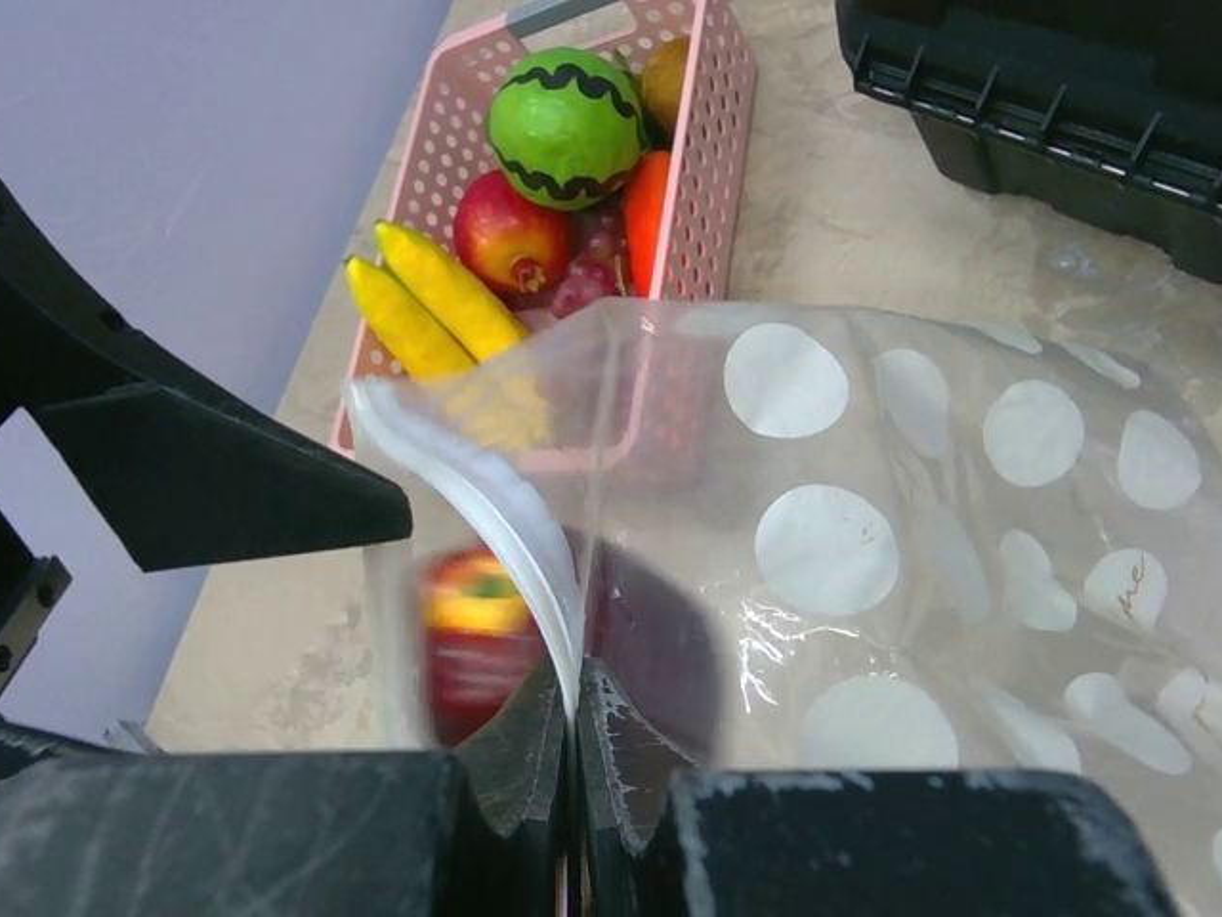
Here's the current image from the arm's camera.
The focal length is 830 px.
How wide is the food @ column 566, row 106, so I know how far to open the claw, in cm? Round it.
8 centimeters
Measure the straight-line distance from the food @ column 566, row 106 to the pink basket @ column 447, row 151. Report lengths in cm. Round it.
16 centimeters
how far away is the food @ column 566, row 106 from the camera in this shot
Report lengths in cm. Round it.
41 centimeters
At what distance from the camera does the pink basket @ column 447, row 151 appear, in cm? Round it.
55 centimeters
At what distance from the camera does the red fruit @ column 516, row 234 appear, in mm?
479 millimeters
